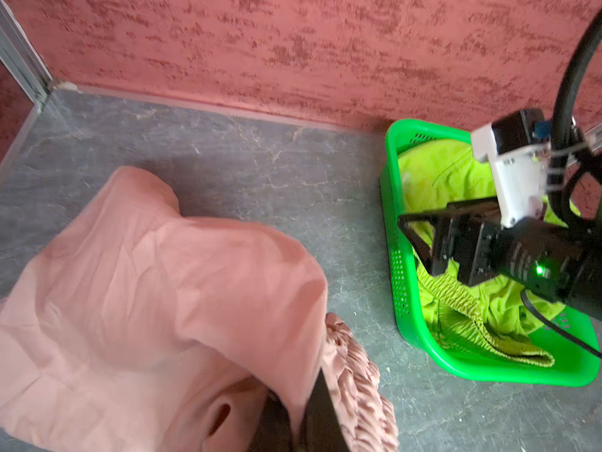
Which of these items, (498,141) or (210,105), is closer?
(498,141)

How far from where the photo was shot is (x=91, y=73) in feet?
1.471

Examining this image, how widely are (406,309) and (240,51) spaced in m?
0.460

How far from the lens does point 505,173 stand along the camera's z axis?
229 millimetres

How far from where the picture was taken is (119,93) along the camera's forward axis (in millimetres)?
453

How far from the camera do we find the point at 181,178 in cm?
40.9

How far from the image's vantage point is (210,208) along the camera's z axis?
39.7cm

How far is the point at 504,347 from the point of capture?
342mm

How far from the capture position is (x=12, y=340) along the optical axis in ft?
0.657

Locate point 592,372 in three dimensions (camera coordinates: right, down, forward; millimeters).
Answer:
(358, 168, 319)

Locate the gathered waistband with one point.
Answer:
(357, 376)

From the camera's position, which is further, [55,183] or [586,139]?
[55,183]

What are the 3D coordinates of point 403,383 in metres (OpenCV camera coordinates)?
(0.143, 0.204, 0.357)

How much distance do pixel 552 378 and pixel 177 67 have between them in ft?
2.247

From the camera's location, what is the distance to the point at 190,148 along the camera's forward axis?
43.7 cm

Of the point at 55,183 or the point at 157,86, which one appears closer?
the point at 55,183

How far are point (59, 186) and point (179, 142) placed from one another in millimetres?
178

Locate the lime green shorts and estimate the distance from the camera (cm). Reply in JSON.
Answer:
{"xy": [441, 173], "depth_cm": 45.8}

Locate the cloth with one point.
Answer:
(133,290)

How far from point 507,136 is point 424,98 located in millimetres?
355
